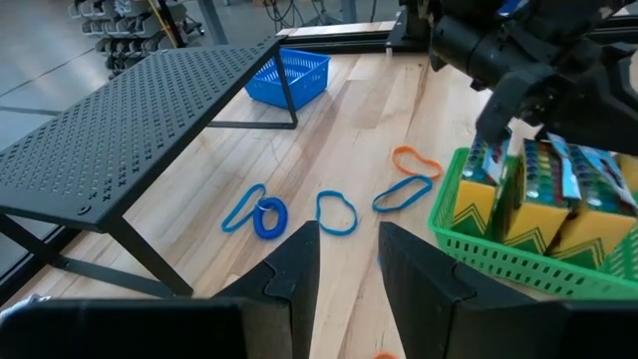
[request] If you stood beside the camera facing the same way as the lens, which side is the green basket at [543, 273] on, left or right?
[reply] right
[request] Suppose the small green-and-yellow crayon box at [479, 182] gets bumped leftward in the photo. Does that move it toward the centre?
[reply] yes
